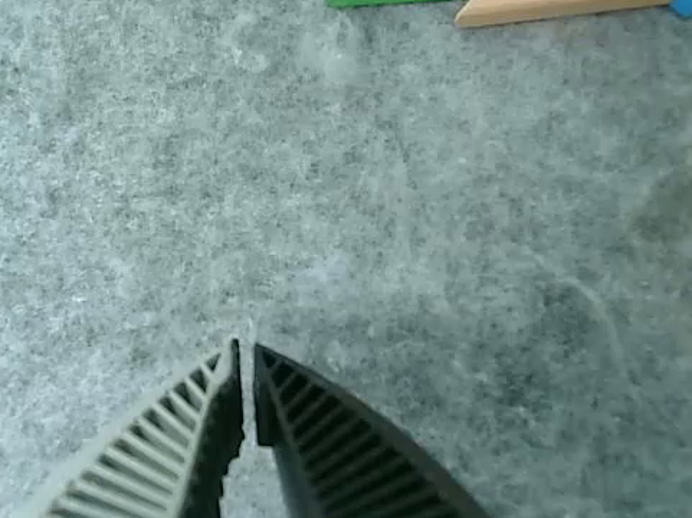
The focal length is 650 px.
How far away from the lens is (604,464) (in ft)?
0.289

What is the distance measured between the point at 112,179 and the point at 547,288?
0.066 m

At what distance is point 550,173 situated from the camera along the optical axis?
0.313 ft

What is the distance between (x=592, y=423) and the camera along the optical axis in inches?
3.50

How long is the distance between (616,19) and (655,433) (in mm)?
58

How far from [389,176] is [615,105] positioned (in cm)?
3.3

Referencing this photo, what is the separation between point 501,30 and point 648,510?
6.9cm

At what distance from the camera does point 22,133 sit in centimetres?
10.0

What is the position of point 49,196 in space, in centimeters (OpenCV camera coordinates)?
(-4.6, -1.0, 9.8)

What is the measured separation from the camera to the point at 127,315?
95 mm

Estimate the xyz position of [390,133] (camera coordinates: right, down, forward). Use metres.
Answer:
(0.007, -0.019, 0.097)

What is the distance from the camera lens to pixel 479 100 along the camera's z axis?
0.321ft

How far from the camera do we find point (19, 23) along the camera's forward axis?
10.2 centimetres

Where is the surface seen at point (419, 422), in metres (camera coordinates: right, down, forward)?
(0.010, 0.022, 0.090)

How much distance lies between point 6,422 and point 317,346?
47mm

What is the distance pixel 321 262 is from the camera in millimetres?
94

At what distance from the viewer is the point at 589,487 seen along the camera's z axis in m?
0.088
